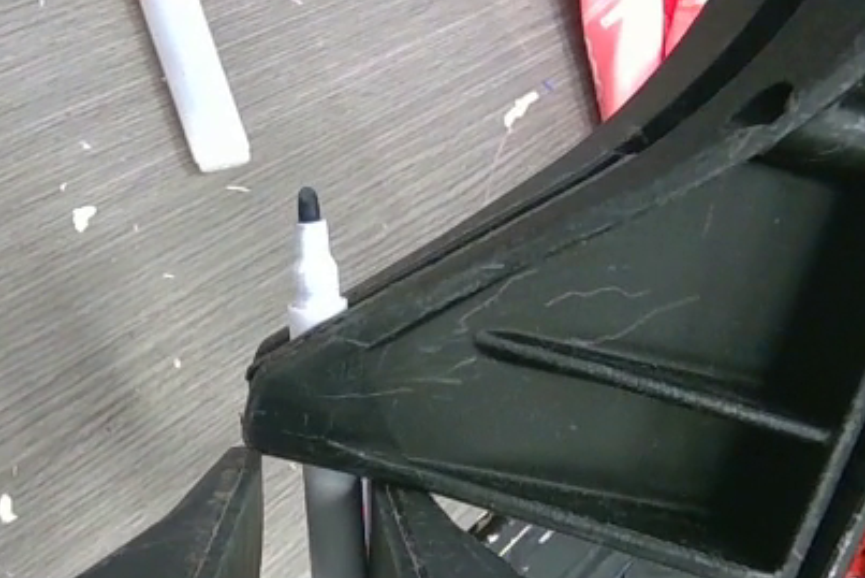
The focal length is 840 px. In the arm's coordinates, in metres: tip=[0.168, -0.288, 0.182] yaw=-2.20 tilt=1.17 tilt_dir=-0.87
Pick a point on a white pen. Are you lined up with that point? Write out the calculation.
White pen: pixel (338, 553)
Going straight down, the gripper lands at: (309, 468)
Gap right in the image ≈ -0.001 m
Gap up in the image ≈ -0.014 m
Image right, in the arm's axes = (cos(yaw), sin(yaw)) = (cos(-2.20), sin(-2.20)) = (-0.589, -0.808)
Image up, in the arm's axes = (-sin(yaw), cos(yaw)) = (0.808, -0.589)
Move = gap right × image right + gap up × image up = -0.001 × (-0.589, -0.808) + (-0.014) × (0.808, -0.589) = (-0.011, 0.009) m
New position = tip + move = (0.168, -0.288) + (-0.011, 0.009) = (0.157, -0.279) m
Length of the move = √((-0.011)² + 0.009²) = 0.014 m
Lined up (within 0.02 m)? 0.014 < 0.02, so yes
